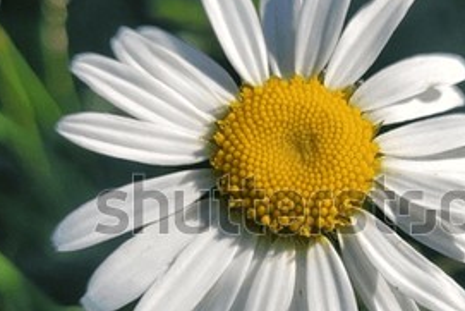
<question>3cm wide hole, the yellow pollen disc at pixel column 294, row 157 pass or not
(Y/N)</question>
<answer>Y.</answer>
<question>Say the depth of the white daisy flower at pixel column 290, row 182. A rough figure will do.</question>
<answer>14cm.</answer>
